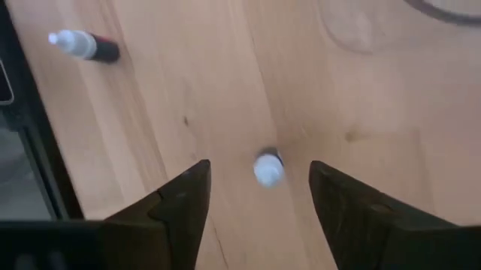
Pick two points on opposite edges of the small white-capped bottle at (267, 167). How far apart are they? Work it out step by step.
Physical size ≈ 1.9 cm
Edges: (254, 173), (282, 161)
Apparent size = √((282 - 254)² + (173 - 161)²) = 30 px
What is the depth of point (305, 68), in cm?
16.8
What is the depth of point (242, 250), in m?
0.197
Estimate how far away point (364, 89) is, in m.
0.164
